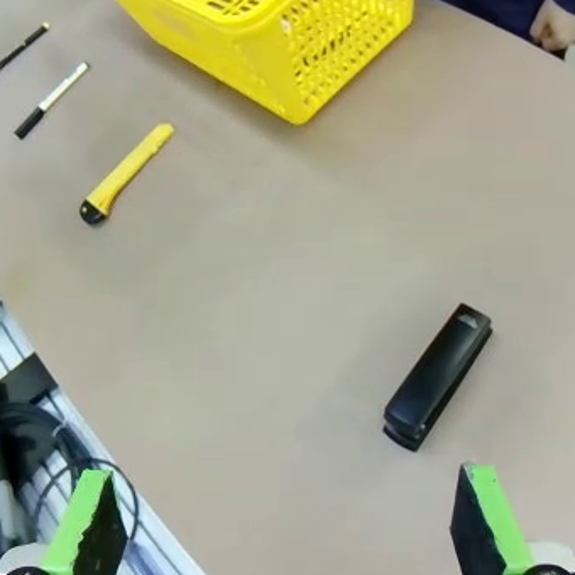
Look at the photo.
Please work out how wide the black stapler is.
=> 3.4cm
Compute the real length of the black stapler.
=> 11.5cm
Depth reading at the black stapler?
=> 43.8cm
